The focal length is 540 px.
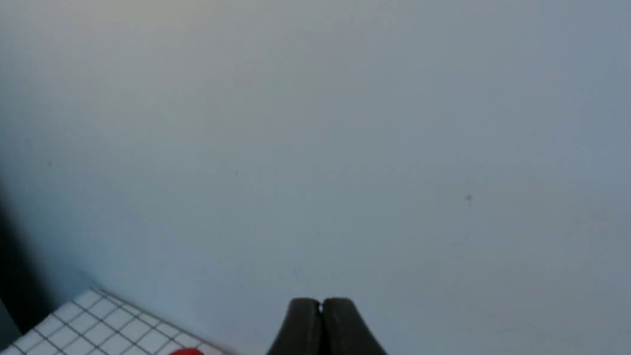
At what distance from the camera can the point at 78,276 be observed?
104.6 cm

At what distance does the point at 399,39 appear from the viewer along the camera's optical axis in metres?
0.40

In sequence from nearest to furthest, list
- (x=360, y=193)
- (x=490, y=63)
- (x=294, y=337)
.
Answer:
1. (x=294, y=337)
2. (x=490, y=63)
3. (x=360, y=193)

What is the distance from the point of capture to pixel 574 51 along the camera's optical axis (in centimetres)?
33.7

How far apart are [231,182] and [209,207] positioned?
0.233ft

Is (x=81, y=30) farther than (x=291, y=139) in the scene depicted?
Yes

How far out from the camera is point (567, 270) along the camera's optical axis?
0.41m

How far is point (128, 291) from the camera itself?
94.1 centimetres

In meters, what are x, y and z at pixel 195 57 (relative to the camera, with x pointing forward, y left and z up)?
(0.529, 0.116, 0.116)

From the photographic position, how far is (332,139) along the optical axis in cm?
48.2

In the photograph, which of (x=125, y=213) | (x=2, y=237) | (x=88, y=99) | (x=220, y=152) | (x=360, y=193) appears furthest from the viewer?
(x=2, y=237)

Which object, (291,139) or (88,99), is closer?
(291,139)

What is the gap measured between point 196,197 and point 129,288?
1.193ft

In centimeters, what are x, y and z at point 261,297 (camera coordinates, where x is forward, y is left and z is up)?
(69.6, 7.1, -15.6)

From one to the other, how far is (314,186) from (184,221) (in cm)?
25.2

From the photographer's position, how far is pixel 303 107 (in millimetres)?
483

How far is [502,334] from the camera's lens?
0.49 m

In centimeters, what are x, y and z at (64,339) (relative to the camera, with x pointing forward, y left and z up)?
(93.6, 44.0, -28.4)

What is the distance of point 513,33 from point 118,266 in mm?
761

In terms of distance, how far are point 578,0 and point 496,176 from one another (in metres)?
0.13

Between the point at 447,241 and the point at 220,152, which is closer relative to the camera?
the point at 447,241

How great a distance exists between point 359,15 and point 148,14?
0.778 feet

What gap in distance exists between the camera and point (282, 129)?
1.678ft
